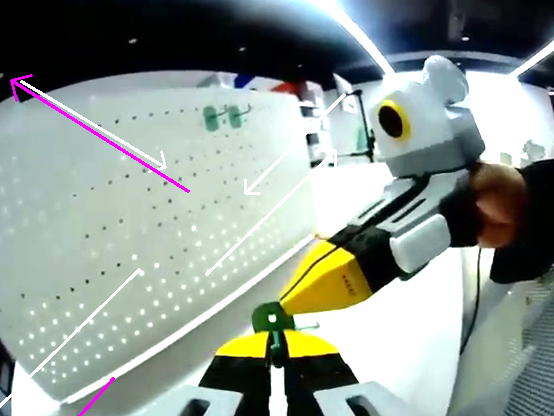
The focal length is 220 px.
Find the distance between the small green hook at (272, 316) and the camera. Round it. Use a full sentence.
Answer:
The estimated depth of the small green hook at (272, 316) from the camera is 0.11 metres.
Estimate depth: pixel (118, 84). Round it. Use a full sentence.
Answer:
In camera coordinates, pixel (118, 84) has a depth of 1.93 metres.
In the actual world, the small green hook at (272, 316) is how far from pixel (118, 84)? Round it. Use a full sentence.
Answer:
Between the small green hook at (272, 316) and pixel (118, 84), the distance is 3.15 metres.
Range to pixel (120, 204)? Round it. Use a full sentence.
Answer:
Pixel (120, 204) sits 0.23 metres from the camera.
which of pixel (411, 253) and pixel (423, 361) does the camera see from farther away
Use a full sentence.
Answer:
Ranking pixel (411, 253) and pixel (423, 361) by depth, the farther comes out as pixel (423, 361).
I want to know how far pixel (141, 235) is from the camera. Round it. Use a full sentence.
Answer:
In this image, the depth of pixel (141, 235) is roughly 0.25 metres.
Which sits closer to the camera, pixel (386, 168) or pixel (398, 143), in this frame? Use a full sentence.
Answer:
Comparing pixel (386, 168) with pixel (398, 143), the nearer to the camera is pixel (398, 143).
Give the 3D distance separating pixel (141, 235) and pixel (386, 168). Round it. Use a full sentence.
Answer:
distance from pixel (141, 235) to pixel (386, 168) is roughly 1.60 metres
